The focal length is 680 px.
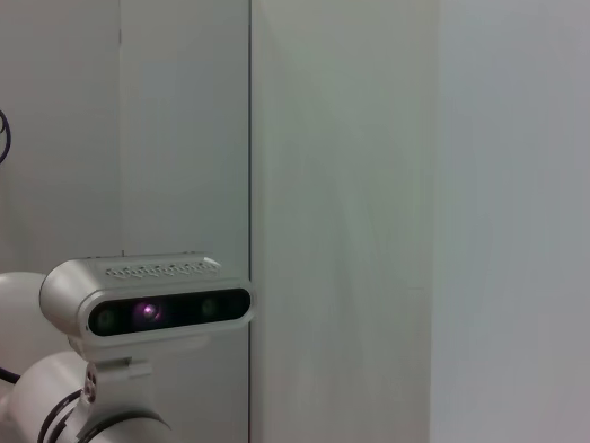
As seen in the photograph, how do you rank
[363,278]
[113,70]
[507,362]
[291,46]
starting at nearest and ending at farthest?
[507,362] → [363,278] → [291,46] → [113,70]

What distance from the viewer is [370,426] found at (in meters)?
1.317

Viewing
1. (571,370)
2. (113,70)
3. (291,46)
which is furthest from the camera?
(113,70)

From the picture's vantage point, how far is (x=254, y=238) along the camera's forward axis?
221.2cm

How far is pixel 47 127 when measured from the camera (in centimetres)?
205.1

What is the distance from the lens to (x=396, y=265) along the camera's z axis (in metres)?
1.221

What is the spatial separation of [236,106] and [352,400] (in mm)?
1122

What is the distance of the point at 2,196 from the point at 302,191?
0.908 m

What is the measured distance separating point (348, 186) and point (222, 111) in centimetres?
85.5

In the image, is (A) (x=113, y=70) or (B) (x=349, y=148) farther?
(A) (x=113, y=70)

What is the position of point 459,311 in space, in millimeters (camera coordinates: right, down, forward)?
(185, 102, 761)

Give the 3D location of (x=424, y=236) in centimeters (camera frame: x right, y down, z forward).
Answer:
(21.6, 2.4, 112.8)

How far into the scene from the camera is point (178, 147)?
2.159m

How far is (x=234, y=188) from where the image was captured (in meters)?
2.217

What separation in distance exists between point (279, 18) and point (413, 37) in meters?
0.834

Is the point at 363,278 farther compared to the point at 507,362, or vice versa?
the point at 363,278

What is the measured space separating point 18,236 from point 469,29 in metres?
1.666

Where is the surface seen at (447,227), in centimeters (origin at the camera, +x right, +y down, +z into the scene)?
(17.7, 0.7, 78.8)

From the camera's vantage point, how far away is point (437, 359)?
811mm

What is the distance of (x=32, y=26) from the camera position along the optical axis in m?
2.013

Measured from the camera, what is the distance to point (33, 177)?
80.74 inches

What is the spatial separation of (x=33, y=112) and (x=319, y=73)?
3.009ft

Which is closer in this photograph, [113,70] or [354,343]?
[354,343]
